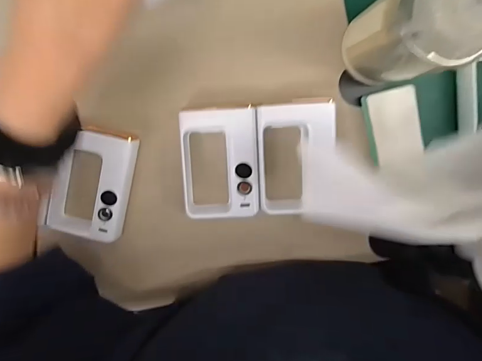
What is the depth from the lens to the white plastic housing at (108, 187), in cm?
32.4
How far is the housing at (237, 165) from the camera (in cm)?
31.8
